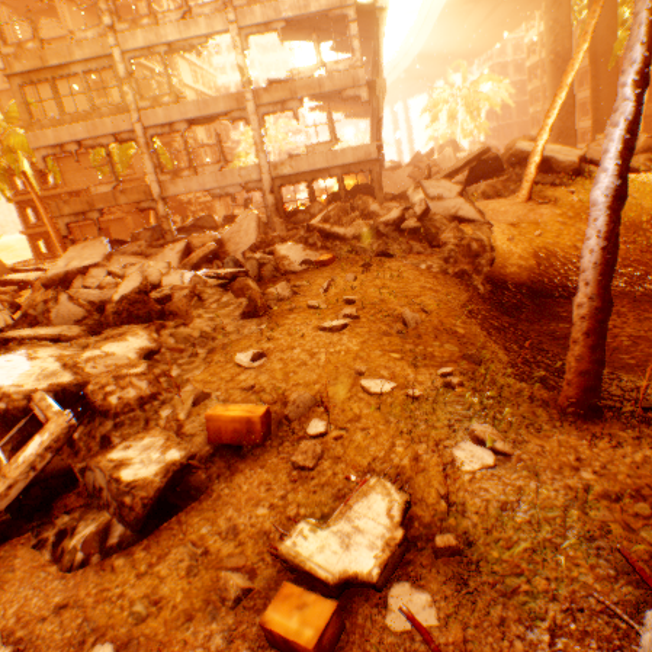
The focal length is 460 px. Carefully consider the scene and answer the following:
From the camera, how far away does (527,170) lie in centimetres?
1604

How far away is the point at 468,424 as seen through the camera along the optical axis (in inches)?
222

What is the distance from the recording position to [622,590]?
11.3 feet

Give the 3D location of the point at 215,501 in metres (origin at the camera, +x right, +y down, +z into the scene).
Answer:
(-1.19, 1.91, 5.30)

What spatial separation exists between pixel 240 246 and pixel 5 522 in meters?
14.5

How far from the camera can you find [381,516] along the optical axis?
4276 mm

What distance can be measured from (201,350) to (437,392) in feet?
15.9

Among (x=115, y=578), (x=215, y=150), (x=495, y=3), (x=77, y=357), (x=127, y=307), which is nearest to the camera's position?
(x=115, y=578)

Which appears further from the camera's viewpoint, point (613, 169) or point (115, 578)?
point (613, 169)

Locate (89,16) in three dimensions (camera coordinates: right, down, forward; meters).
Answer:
(-21.81, -28.81, 43.21)

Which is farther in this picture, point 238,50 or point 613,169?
point 238,50

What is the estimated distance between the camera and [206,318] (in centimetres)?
994

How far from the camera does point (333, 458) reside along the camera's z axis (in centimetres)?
541

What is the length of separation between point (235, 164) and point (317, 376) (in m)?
50.9

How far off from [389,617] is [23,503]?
4.52 metres

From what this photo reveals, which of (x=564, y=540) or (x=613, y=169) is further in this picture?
(x=613, y=169)

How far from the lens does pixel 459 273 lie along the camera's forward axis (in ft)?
40.7

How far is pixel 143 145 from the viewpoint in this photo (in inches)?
806

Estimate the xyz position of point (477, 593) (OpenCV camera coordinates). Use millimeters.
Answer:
(1189, 2069, 3660)

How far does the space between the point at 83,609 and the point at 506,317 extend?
33.8 feet

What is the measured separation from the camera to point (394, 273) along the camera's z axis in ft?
39.4

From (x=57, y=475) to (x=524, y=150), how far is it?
19.1m

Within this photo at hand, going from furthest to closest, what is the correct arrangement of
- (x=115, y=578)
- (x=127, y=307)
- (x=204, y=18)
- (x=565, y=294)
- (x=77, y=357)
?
(x=204, y=18) → (x=565, y=294) → (x=127, y=307) → (x=77, y=357) → (x=115, y=578)
